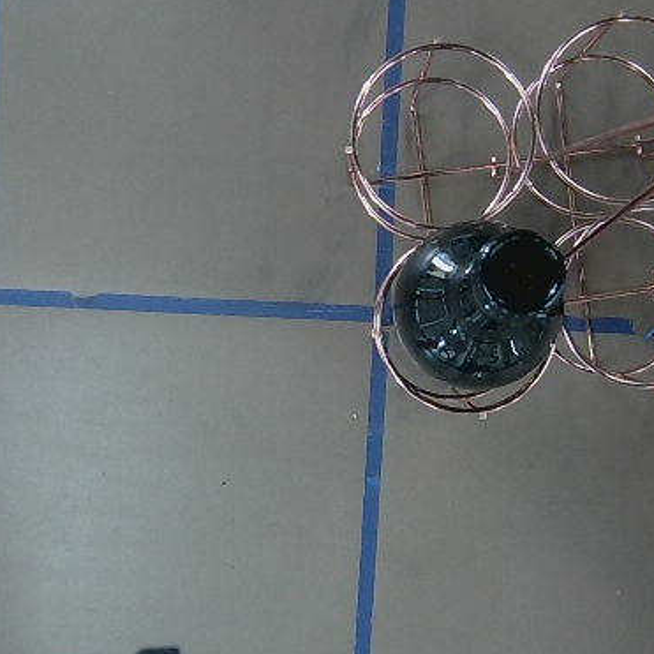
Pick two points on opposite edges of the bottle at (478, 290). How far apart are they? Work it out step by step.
True span: about 6.8 cm
Opposite edges: (478, 222), (478, 388)
Span in pixels = 388 - 222 = 166 px
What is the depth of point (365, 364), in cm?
49.9
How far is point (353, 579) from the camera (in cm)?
50.8
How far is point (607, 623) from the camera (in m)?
0.510
